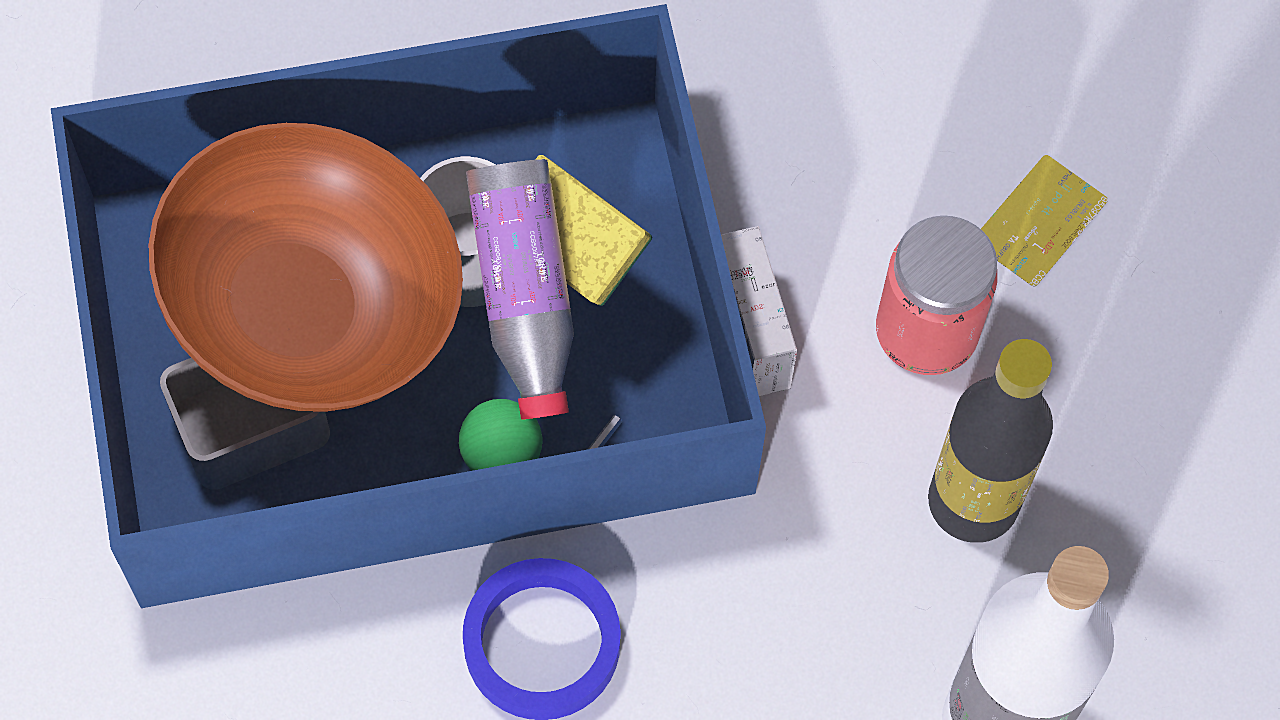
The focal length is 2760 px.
From the camera, how far is the box at <760, 310>?
1: 116 centimetres
2: 77 centimetres
3: 177 centimetres
3: 177 centimetres

Are the camera and the bottle at <994, 447> separated by more than 300 centimetres?
1: Yes
2: No
2: No

If you stretched a string from the box at <760, 310> straight to the card at <1042, 219>, how long would it be?
1: 23 centimetres
2: 15 centimetres
3: 53 centimetres
4: 35 centimetres
1: 23 centimetres

What's the depth to the card at <1042, 219>?
1: 108 centimetres
2: 187 centimetres
2: 187 centimetres

